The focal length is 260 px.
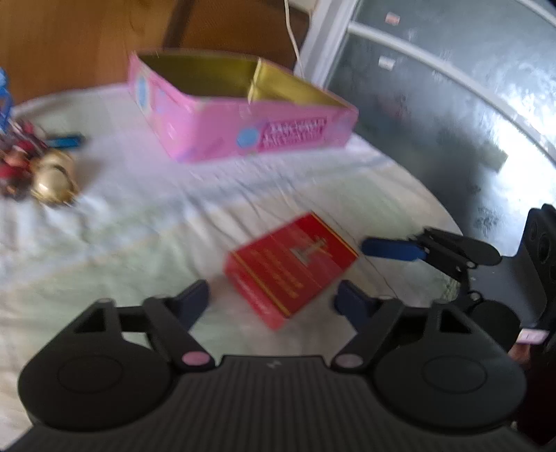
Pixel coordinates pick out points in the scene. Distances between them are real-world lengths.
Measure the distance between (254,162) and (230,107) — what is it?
75mm

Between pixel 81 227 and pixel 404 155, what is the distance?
59.6cm

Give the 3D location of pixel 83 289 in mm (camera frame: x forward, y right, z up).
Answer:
(123, -114, -39)

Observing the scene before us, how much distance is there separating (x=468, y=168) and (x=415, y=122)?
0.15 meters

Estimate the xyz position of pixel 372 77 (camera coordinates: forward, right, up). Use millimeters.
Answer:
(504, 233, 343)

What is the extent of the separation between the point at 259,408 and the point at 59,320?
0.435 feet

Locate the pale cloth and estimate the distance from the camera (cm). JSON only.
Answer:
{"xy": [139, 226], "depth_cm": 17.1}

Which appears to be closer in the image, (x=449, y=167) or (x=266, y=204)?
(x=266, y=204)

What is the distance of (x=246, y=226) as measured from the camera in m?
0.21

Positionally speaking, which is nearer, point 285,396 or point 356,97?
point 285,396

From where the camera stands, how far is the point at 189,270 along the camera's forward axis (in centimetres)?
16.3

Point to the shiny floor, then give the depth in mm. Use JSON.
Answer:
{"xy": [451, 115], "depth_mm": 408}

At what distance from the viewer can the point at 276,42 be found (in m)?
0.51

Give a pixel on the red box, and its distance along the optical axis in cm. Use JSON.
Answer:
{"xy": [289, 269], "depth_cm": 16.7}

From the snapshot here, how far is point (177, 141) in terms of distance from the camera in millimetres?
232

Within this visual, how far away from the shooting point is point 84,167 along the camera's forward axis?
0.638ft

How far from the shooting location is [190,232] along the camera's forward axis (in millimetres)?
184

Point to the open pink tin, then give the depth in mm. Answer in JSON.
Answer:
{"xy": [243, 115], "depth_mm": 240}

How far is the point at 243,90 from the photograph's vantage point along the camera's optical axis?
533 millimetres

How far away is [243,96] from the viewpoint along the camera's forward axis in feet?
1.74

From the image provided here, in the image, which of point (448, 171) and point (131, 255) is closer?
point (131, 255)
